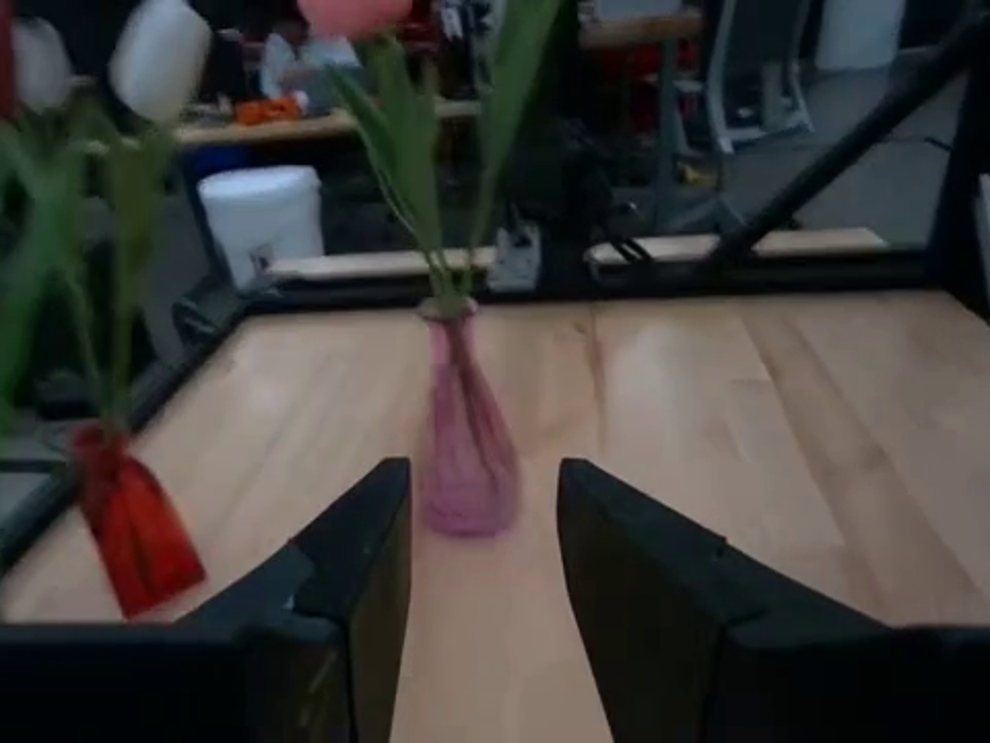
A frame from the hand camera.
**Question:** Tell me how much farther the gripper must advance to line up with the pink vase. I need it in inches.
**Answer:** 10.6 inches

**Question:** Check whether the end effector's approach axis comes within 2 inches of the pink vase. (yes/no)
**Answer:** no

